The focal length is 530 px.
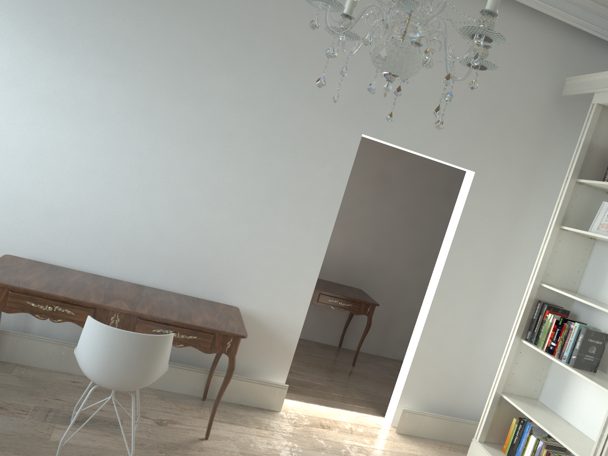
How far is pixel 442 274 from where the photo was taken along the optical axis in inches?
153

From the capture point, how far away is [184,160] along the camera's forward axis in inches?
132

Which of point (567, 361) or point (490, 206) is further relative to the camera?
point (490, 206)

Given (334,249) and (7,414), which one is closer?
(7,414)

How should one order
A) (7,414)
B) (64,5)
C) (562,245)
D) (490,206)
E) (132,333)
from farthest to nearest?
(490,206) → (562,245) → (64,5) → (7,414) → (132,333)

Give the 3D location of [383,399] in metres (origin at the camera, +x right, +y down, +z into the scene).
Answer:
(0.68, 1.46, 4.48)

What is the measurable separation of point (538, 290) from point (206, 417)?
2371mm

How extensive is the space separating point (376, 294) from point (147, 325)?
125 inches

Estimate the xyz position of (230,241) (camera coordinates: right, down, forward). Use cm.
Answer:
(-49, 9, 350)

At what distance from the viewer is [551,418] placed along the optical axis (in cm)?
345

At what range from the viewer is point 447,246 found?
389 centimetres

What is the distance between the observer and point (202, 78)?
330cm

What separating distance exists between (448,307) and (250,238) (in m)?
1.59

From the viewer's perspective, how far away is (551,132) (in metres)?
3.89

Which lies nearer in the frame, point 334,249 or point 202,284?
point 202,284

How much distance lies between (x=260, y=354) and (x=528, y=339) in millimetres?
1838

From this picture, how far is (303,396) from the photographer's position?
4.04m

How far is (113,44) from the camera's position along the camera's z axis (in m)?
3.15

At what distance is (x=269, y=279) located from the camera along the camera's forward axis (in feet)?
11.8

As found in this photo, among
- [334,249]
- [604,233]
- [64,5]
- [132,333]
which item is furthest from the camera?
[334,249]

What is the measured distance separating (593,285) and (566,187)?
0.70m

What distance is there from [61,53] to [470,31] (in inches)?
102

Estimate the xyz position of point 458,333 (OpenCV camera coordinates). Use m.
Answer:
(1.17, 0.80, 4.00)
